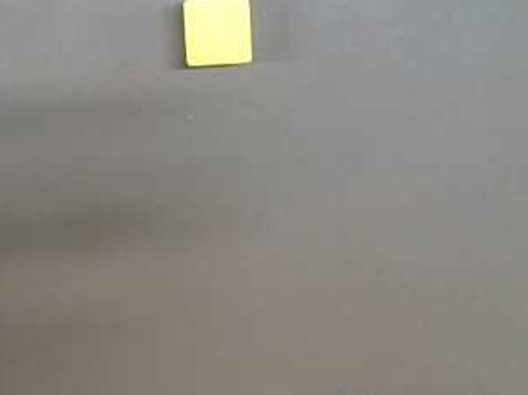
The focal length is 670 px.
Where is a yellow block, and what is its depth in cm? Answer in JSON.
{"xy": [214, 25], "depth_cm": 50.0}
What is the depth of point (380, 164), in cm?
57.0
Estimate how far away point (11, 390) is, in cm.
63.5
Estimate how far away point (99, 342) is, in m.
0.619
